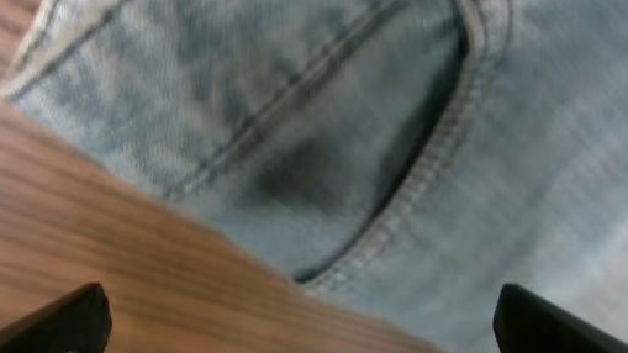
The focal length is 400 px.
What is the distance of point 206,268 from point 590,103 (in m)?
0.149

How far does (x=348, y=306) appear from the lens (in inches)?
6.78

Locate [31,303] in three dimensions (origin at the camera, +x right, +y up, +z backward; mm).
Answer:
(-96, -43, -133)

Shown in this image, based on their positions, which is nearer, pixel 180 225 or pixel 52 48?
pixel 52 48

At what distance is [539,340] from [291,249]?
0.275 feet

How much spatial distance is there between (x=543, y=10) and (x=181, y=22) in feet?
0.337

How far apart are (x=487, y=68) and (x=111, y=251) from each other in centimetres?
13.2

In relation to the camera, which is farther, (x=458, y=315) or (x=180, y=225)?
(x=458, y=315)

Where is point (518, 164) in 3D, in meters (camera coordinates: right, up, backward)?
(0.077, 0.005, -0.151)

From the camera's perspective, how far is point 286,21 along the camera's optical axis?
0.332 feet

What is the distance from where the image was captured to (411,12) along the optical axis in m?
0.107

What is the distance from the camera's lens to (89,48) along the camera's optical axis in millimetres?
93

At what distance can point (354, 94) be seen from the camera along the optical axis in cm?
11.7

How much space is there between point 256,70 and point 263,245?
2.48 inches

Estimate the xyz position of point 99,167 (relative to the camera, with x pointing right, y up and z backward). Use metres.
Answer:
(-0.060, 0.003, -0.111)

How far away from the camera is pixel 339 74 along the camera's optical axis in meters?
0.112

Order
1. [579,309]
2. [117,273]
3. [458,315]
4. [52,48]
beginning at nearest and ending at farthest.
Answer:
1. [52,48]
2. [117,273]
3. [458,315]
4. [579,309]

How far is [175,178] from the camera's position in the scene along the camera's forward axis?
0.118m

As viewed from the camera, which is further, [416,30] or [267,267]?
[267,267]

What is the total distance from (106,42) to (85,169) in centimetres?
3.7

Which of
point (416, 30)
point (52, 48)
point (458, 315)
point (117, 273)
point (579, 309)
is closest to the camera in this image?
point (52, 48)

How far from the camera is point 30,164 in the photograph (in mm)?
106

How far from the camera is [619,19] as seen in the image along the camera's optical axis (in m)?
0.125
